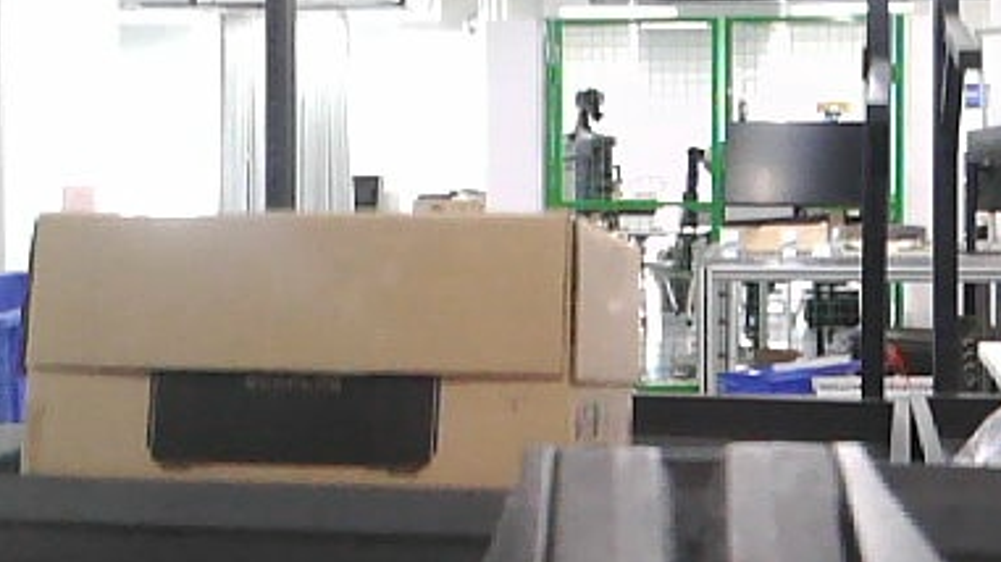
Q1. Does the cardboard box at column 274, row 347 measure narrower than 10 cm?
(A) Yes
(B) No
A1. B

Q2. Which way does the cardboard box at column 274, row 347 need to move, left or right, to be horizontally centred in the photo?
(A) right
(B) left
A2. A

